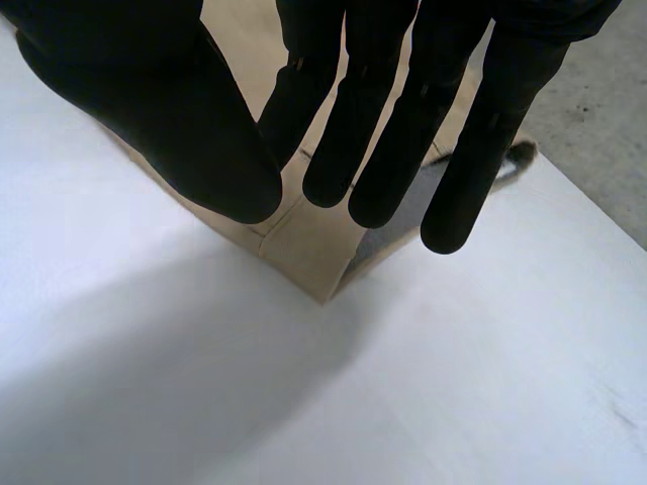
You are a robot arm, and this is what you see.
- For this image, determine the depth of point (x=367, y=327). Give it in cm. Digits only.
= 33.8
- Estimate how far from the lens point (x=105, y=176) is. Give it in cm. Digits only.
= 31.5
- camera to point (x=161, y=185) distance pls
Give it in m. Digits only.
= 0.331
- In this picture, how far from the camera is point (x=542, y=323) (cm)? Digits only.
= 41.2
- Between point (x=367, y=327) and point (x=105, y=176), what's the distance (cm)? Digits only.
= 24.6
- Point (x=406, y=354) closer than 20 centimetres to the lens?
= no
